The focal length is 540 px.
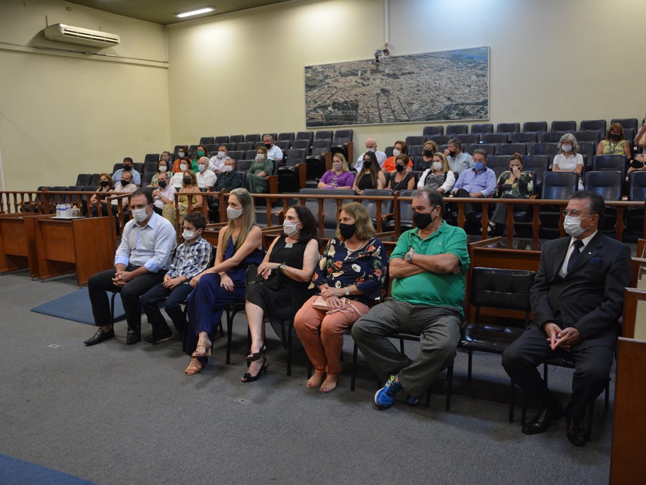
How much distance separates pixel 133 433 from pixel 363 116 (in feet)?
28.2

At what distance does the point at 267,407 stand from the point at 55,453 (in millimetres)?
1069

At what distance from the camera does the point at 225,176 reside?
8344mm

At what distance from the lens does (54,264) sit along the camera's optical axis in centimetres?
647

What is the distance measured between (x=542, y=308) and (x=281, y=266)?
160cm

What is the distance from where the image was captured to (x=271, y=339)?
4.13 m

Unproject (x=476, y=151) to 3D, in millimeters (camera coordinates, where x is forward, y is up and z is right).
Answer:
(6119, 1031, 1745)

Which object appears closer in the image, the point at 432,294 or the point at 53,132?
the point at 432,294

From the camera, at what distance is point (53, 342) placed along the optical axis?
4.18 meters

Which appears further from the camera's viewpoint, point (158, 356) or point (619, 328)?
point (158, 356)

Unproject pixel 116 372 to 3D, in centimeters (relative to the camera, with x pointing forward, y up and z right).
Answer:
(356, -86, -138)

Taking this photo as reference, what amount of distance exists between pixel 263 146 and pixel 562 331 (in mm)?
7012

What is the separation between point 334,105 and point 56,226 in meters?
6.25

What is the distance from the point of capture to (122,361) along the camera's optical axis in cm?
377

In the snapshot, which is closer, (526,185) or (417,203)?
(417,203)

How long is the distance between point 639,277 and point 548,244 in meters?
0.59

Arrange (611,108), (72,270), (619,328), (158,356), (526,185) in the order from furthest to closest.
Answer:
(611,108)
(72,270)
(526,185)
(158,356)
(619,328)

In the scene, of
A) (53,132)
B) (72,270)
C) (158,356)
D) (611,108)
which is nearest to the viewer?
(158,356)

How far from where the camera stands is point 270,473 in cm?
234

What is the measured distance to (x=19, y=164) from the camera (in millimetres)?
10469

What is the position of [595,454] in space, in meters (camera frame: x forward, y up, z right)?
(2.42, -0.95, 1.22)

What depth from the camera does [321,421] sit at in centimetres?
282

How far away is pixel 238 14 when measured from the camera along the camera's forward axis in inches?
471
